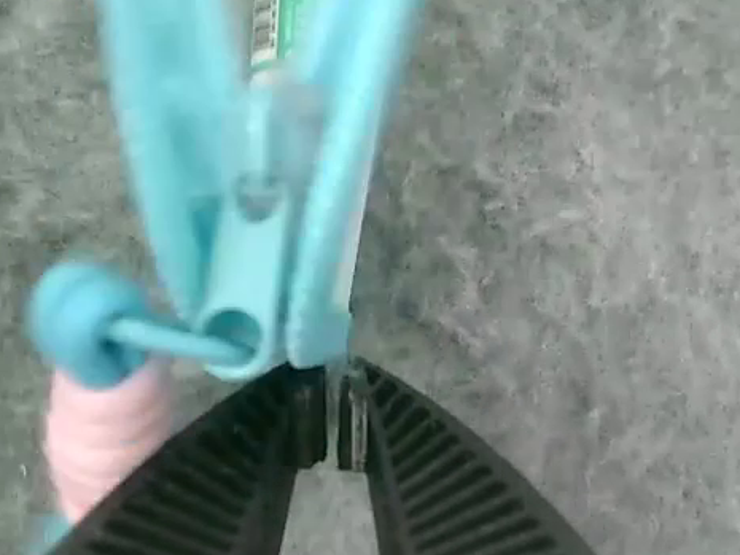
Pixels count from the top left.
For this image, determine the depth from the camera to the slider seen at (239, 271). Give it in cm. 10.9 cm
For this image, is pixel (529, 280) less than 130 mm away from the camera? No
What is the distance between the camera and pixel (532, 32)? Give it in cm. 21.5 cm
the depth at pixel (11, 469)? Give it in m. 0.171 m
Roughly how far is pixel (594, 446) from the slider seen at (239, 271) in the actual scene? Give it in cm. 13.8 cm
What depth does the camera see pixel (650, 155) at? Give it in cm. 22.1 cm
